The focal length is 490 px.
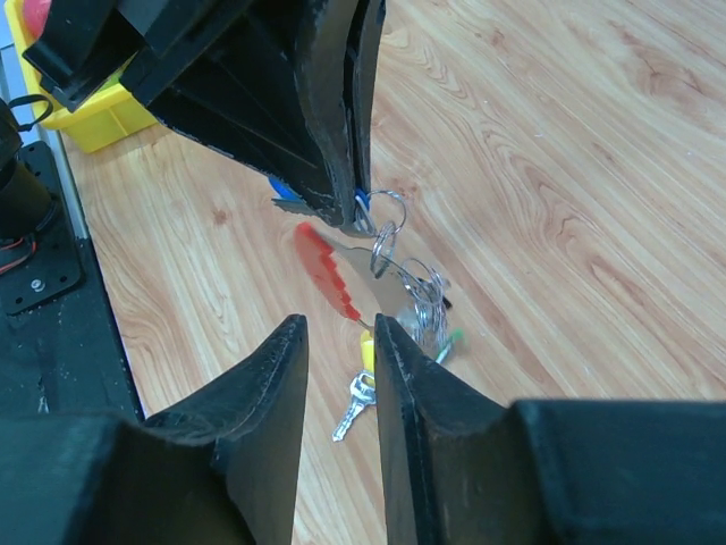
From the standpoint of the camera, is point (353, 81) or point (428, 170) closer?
point (353, 81)

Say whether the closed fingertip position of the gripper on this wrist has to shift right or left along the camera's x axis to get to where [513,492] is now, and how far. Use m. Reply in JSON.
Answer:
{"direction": "right", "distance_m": 0.024}

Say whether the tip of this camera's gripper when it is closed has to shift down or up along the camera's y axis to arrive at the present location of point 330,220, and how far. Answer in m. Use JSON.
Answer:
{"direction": "up", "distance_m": 0.036}

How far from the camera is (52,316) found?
401 mm

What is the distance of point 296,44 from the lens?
0.10m

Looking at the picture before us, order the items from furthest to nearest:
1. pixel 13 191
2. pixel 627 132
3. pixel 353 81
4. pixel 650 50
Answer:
pixel 650 50
pixel 627 132
pixel 13 191
pixel 353 81

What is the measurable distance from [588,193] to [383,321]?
0.35 m

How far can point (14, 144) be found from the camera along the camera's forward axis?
369mm

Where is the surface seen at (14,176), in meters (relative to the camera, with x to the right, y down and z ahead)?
(-0.296, -0.081, 0.396)

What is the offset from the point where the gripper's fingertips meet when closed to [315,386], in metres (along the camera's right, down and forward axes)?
(-0.023, 0.067, 0.209)

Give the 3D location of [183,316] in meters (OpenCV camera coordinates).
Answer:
(-0.148, 0.036, 0.395)

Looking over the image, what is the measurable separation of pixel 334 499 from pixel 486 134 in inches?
13.42

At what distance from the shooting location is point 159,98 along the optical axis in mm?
141

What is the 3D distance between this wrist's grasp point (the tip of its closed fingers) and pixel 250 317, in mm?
253

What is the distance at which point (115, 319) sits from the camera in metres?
0.40

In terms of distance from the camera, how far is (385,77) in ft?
1.68

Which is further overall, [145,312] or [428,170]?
[428,170]

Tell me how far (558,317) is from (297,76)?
31.9 centimetres

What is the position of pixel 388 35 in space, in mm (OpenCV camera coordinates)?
(28, -266, 545)

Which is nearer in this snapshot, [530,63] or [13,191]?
[13,191]

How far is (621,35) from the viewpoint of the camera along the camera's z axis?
1.683ft

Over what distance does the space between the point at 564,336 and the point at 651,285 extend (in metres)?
0.08

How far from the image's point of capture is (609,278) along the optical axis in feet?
1.25

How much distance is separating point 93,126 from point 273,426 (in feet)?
1.61

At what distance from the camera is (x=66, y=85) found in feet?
0.39

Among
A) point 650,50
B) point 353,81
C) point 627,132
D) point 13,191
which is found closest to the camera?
point 353,81

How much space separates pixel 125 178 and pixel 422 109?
0.30m
